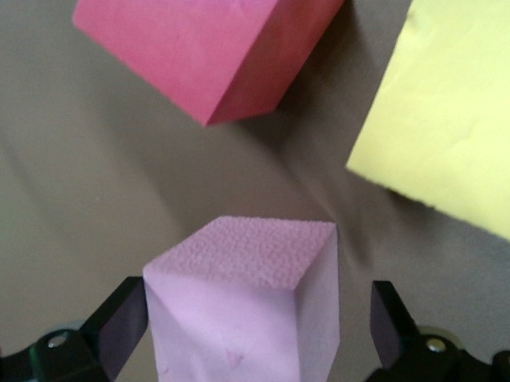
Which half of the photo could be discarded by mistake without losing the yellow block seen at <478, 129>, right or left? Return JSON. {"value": "left"}
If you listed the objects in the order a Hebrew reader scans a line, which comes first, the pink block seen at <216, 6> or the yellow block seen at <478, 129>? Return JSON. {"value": "the yellow block"}
